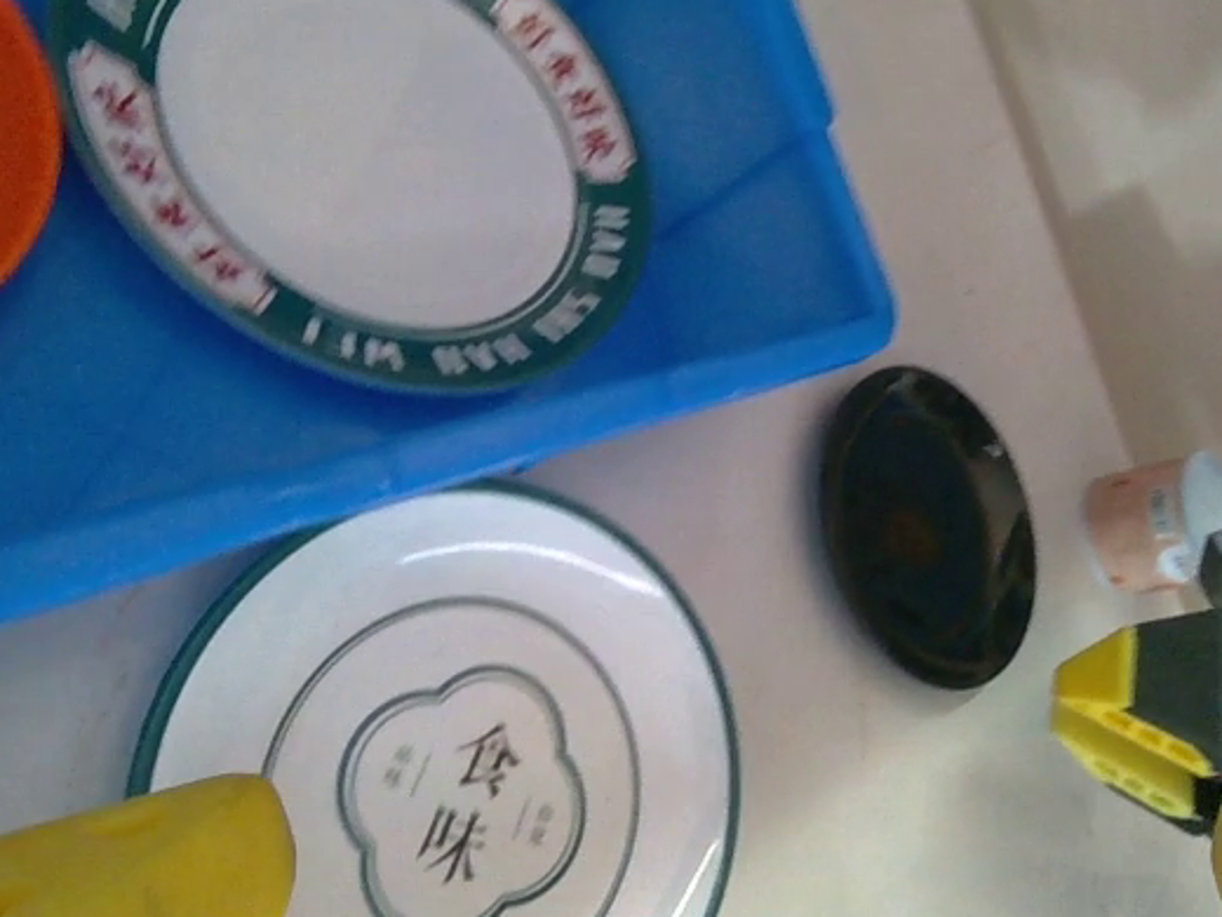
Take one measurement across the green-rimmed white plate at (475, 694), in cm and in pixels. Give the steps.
Real size ≈ 17.8 cm
Edges: (135, 764), (734, 764)
Size in pixels = 734 - 135 = 599 px
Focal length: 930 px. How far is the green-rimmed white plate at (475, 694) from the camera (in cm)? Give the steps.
Distance = focal length · real size / size in pixels = 930 · 17.8 / 599 = 27.6 cm
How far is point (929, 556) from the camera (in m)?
0.434
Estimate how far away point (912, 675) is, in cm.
40.0
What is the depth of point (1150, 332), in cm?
62.7
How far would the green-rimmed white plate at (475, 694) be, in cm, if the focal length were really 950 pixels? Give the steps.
Distance = focal length · real size / size in pixels = 950 · 17.8 / 599 = 28.2 cm
